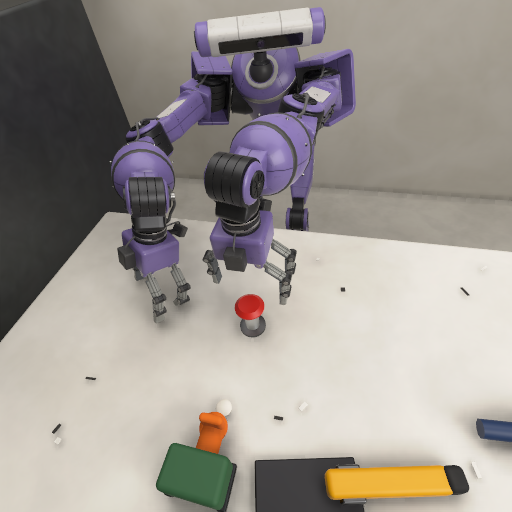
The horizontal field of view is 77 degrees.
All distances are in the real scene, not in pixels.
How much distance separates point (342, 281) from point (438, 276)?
204mm

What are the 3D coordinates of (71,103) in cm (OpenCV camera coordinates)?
(-50.5, -41.8, 88.6)

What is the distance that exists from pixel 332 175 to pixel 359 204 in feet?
0.862

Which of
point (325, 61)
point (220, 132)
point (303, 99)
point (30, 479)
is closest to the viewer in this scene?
point (30, 479)

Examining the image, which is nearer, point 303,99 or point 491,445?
point 491,445

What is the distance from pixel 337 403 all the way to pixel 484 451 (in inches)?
8.51

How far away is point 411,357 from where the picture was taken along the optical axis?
0.584 m

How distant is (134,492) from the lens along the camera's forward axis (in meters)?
0.485

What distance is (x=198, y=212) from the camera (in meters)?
2.154

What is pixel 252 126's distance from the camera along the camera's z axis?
1.627 feet

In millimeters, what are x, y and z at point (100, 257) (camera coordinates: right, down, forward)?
(-399, 4, 830)

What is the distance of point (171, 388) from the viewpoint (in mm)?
586

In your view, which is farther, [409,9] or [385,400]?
[409,9]

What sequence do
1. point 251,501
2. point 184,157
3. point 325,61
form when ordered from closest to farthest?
1. point 251,501
2. point 325,61
3. point 184,157

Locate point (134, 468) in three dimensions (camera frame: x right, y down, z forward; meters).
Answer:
(-0.190, 0.332, 0.506)

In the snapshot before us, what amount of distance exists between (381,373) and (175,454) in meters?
0.361

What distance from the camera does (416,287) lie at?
2.243ft

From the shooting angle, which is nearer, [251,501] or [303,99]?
[251,501]

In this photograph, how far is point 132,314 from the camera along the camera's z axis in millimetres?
702

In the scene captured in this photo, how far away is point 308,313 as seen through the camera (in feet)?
2.181

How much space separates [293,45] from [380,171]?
4.445 feet

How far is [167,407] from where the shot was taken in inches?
22.19

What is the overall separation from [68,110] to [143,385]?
2.486ft
